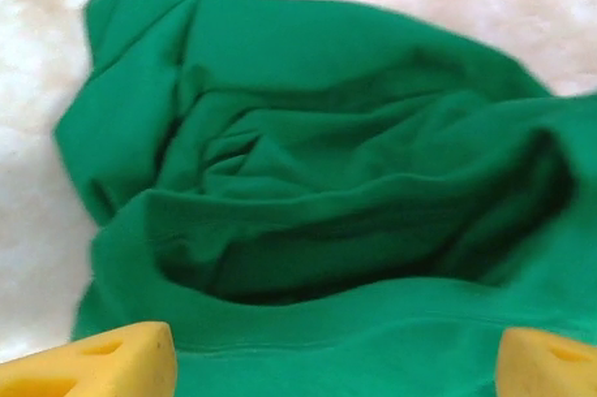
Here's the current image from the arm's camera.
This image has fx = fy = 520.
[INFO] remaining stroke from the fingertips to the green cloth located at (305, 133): 21.9cm
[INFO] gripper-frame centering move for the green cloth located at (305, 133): 1.9cm to the left, 4.8cm down
